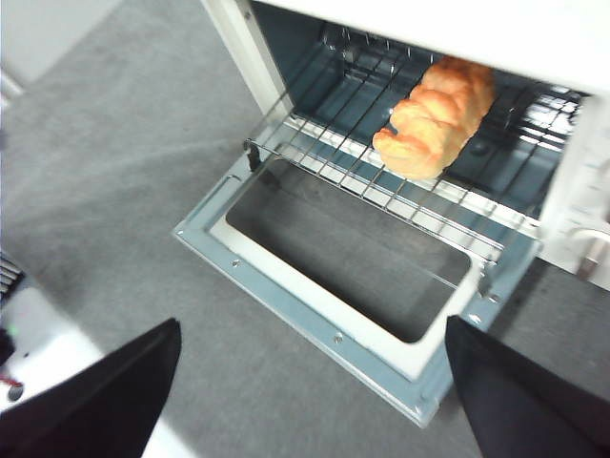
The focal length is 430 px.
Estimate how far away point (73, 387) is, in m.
0.08
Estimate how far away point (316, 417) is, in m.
0.35
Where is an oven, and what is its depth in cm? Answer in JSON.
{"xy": [363, 255], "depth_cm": 40.6}
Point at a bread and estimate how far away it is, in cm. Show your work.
Pixel: (435, 121)
Opposite edges: (410, 97), (467, 139)
Apparent size = √((467 - 410)² + (139 - 97)²) = 71 px
Physical size ≈ 5.2 cm
Distance = focal length · physical size / apparent size = 430 · 5.2 / 71 = 31.5 cm
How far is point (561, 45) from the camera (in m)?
0.20
